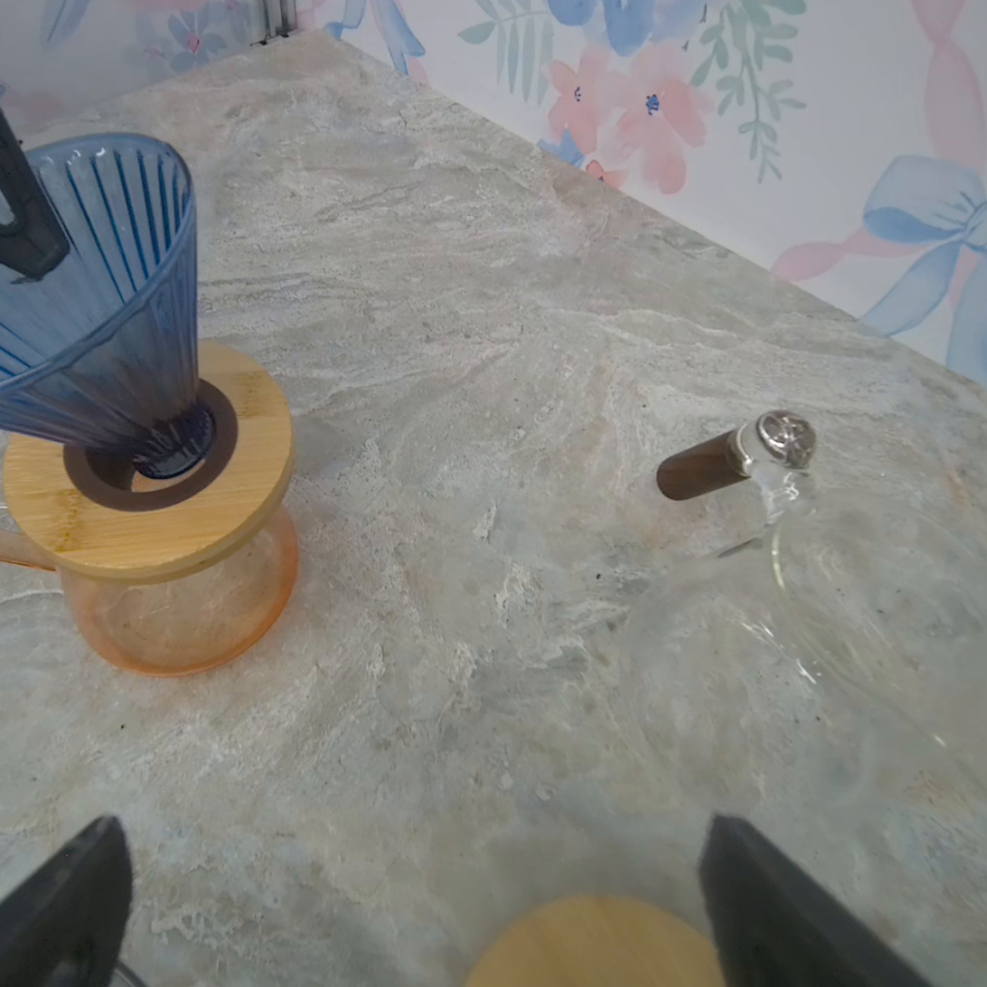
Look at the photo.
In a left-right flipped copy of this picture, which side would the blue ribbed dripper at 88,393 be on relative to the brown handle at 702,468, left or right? Right.
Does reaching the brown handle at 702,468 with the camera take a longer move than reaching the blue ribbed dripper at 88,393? Yes.
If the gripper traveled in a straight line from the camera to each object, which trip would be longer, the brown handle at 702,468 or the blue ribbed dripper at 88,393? The brown handle.
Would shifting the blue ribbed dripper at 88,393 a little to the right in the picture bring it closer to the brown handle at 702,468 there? Yes.
